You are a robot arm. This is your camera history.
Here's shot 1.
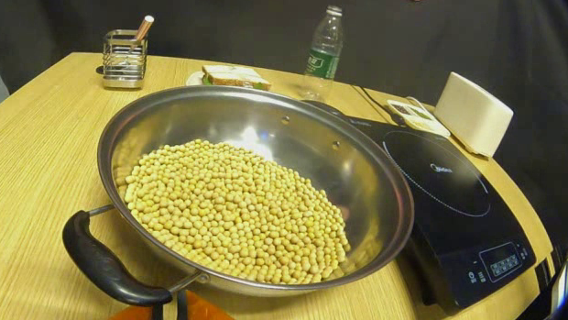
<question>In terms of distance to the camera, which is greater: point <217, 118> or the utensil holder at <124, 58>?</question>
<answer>utensil holder at <124, 58></answer>
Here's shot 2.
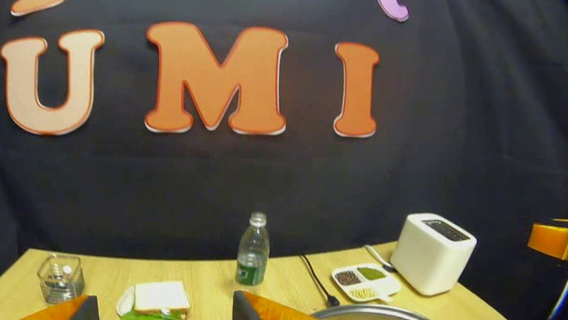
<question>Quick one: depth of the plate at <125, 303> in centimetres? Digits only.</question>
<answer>44.5</answer>
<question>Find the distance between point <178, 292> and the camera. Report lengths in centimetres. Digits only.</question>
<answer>49.8</answer>
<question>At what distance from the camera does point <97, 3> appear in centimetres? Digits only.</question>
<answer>51.2</answer>
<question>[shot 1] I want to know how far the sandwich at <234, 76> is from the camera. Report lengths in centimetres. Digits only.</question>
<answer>48.3</answer>
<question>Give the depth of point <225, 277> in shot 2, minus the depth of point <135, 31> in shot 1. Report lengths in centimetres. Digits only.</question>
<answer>24.7</answer>
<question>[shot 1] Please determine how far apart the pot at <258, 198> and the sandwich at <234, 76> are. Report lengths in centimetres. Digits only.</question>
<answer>29.7</answer>
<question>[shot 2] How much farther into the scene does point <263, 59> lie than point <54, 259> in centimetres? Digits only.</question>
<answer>27.0</answer>
